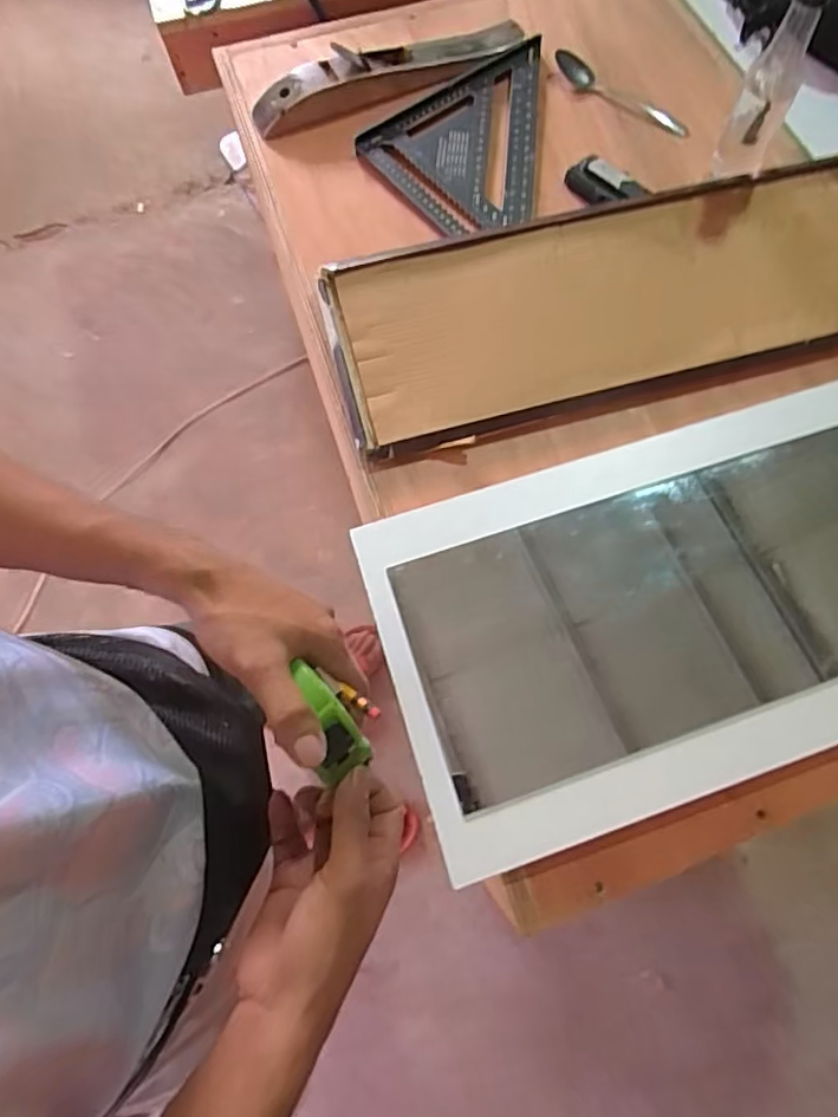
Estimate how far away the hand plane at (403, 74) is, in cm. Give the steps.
Opposite edges: (251, 112), (517, 22)
Actual size ≈ 35.5 cm
Size in the image = √((517 − 251)² + (112 − 22)²) = 281 px
Focal length ≈ 670 px
Depth = focal length × actual size ÷ size in the image = 670 × 35.5 ÷ 281 = 84.6 cm
